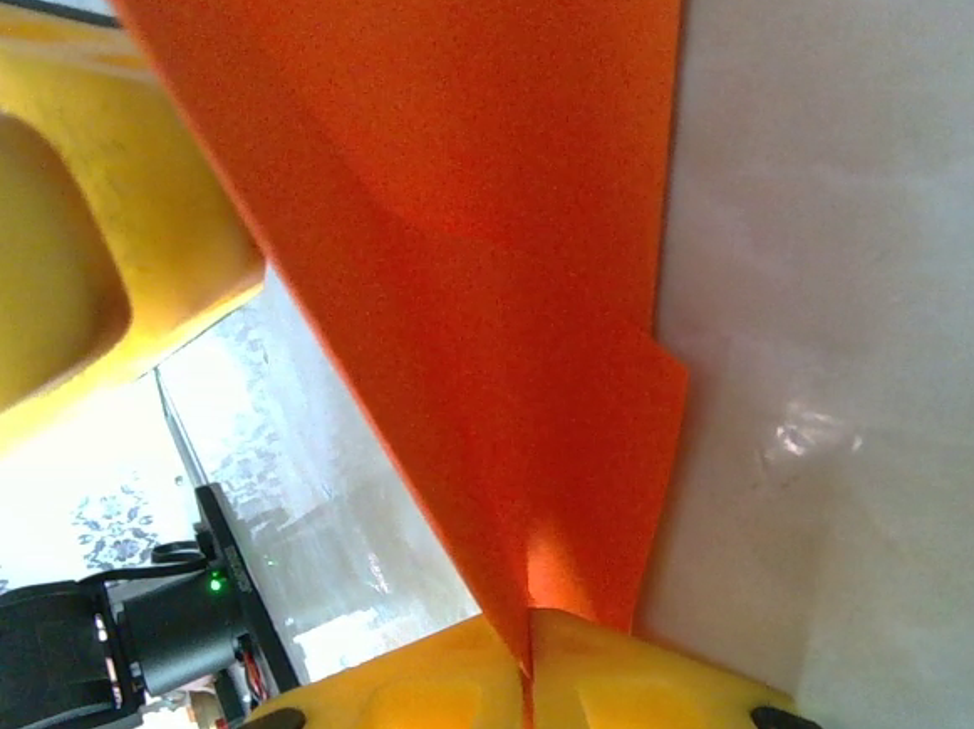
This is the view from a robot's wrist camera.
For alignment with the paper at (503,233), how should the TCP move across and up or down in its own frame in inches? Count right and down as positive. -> [-0.2, -2.2]
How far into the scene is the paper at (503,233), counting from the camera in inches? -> 2.9
